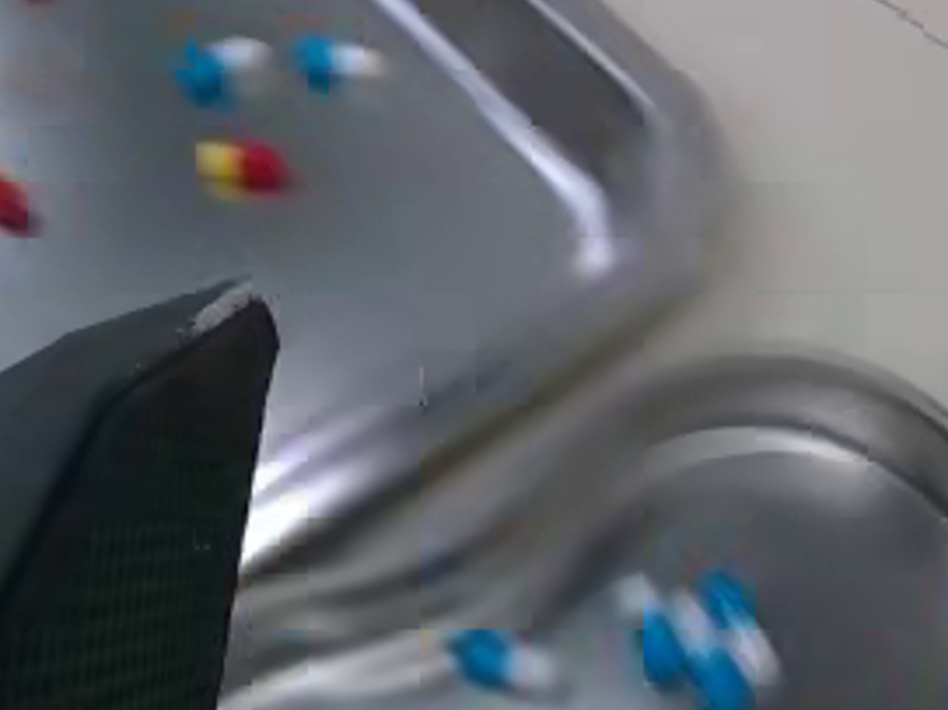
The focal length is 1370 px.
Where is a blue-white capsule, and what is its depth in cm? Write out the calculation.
Position in the image: (491, 659)
Edge pixels: (449, 646), (561, 683)
Apparent span = sqrt((561 - 449)^2 + (683 - 646)^2) = 118 px
True span: about 2.1 cm
Depth = focal length * true span / apparent span = 1370 * 2.1 / 118 = 24.4 cm
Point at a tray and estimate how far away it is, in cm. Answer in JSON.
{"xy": [498, 201], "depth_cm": 30.2}
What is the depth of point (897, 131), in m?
0.32
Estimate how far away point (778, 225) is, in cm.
29.9
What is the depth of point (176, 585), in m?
0.08
